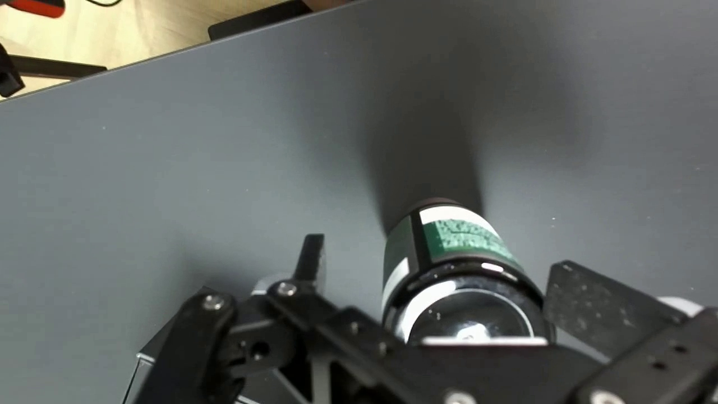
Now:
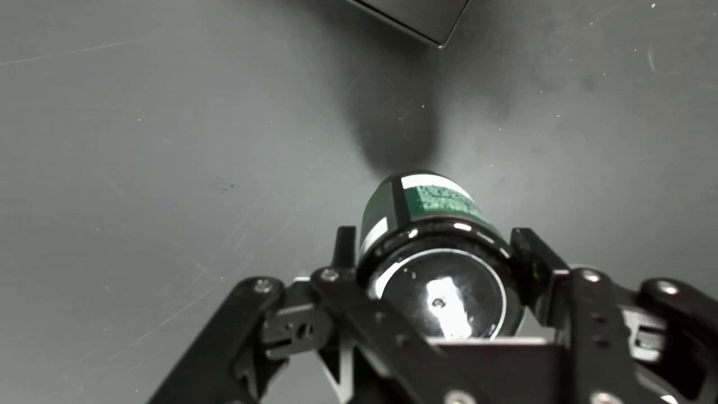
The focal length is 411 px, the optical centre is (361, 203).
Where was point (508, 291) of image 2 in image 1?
moved
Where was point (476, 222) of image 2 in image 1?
moved
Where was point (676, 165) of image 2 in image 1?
out of view
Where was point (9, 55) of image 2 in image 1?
out of view
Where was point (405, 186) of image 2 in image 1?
moved
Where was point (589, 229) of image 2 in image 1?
out of view
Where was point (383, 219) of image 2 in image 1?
moved
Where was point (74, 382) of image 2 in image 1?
out of view
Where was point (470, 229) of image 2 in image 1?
moved
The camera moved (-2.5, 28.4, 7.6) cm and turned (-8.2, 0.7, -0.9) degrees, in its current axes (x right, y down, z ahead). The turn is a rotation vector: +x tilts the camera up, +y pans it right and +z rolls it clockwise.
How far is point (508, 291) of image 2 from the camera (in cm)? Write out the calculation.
In image 1: it moved, so can't triangulate
Estimated depth ≈ 15.2 cm
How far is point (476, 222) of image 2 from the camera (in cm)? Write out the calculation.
In image 1: it moved, so can't triangulate
Estimated depth ≈ 15.5 cm
